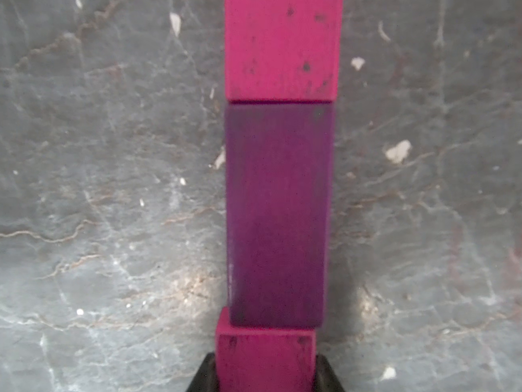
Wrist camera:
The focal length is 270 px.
From the fingertips, the distance to the long magenta block at (264, 359) comes to 0.02 m.
